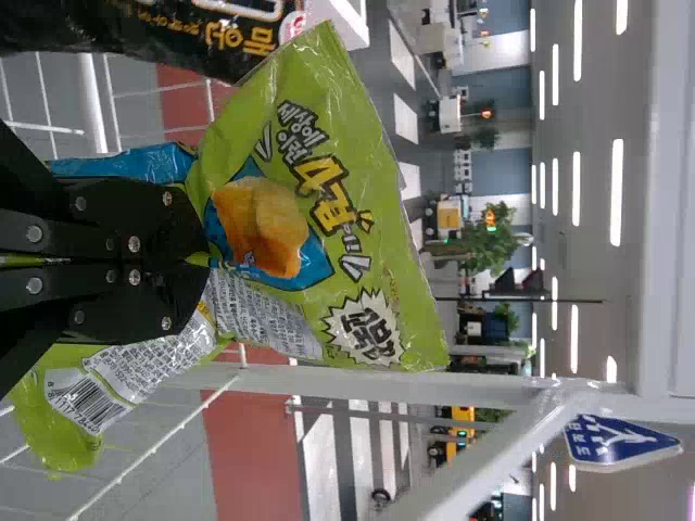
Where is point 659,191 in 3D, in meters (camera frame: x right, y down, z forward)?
(0.149, -0.032, 0.205)

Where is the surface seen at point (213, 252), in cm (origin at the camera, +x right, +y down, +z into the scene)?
(-5.8, -0.2, 17.9)

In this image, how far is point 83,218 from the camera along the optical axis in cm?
11.6

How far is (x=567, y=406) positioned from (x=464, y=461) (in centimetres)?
7.5

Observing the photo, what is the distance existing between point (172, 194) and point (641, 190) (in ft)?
0.716

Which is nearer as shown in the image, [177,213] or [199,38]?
[177,213]

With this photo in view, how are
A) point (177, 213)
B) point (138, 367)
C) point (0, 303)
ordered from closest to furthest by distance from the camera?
1. point (0, 303)
2. point (177, 213)
3. point (138, 367)

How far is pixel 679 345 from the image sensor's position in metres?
0.206

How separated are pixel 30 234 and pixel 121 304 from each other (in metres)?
0.039

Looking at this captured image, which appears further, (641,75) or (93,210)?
(641,75)

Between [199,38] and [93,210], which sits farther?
[199,38]

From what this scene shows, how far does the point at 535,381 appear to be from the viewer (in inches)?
9.48

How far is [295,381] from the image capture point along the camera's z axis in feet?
0.913

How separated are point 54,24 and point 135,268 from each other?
15.8 centimetres

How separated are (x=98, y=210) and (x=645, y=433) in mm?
2307

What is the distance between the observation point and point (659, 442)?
1.754m

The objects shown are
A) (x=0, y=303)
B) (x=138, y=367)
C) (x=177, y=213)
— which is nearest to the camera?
(x=0, y=303)

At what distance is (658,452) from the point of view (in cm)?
171.3

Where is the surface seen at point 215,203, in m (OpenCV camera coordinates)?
(-0.055, -0.022, 0.173)

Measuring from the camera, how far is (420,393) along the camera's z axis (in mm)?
257

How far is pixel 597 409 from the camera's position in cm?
22.9

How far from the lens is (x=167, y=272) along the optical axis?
15.5cm
